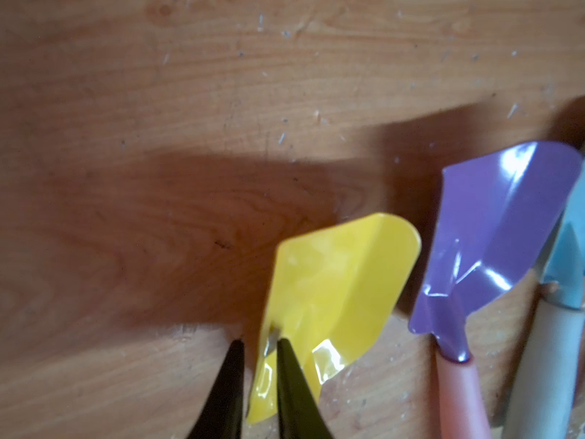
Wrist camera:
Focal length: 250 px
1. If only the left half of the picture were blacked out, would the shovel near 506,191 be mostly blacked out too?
no
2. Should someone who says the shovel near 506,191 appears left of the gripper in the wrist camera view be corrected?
yes
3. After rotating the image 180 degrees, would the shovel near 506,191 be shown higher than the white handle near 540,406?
no
